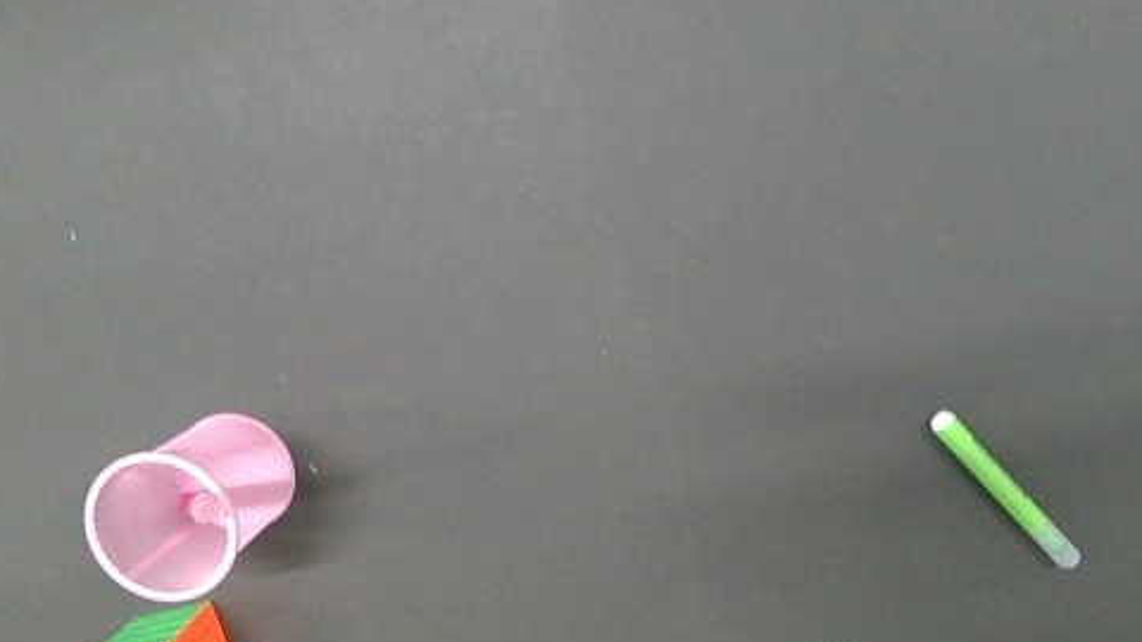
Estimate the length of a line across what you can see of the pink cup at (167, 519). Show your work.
Real span ≈ 12.5 cm
Edges: (111, 577), (262, 425)
Apparent span = sqrt((262 - 111)^2 + (577 - 425)^2) = 214 px
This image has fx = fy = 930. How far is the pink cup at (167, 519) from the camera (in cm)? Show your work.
Depth = focal length * real span / apparent span = 930 * 12.5 / 214 = 54.3 cm
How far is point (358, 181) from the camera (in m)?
0.566
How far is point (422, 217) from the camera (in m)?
0.568
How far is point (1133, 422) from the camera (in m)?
0.561
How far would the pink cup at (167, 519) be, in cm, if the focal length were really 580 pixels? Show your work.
Depth = focal length * real span / apparent span = 580 * 12.5 / 214 = 33.9 cm
